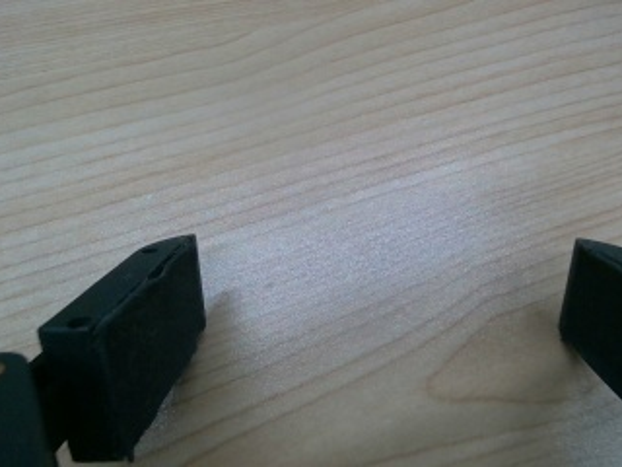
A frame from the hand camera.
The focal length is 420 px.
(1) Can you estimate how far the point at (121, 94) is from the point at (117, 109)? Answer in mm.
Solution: 7 mm
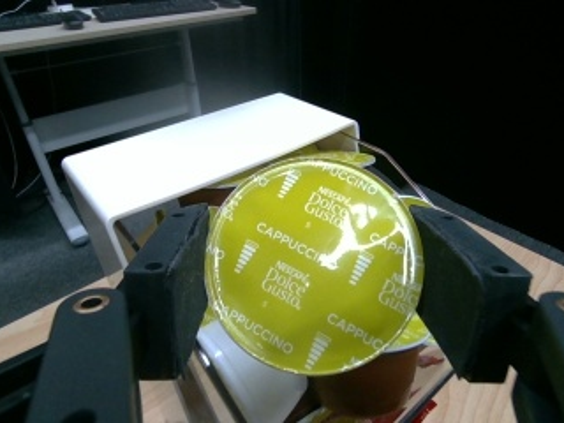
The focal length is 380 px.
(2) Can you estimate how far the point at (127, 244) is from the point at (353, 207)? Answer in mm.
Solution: 94 mm
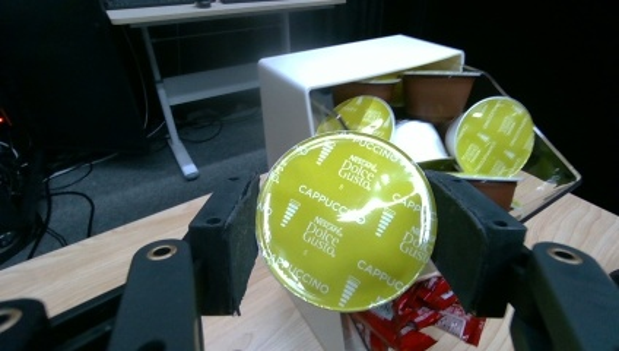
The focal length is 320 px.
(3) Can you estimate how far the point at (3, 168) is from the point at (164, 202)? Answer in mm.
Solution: 578 mm
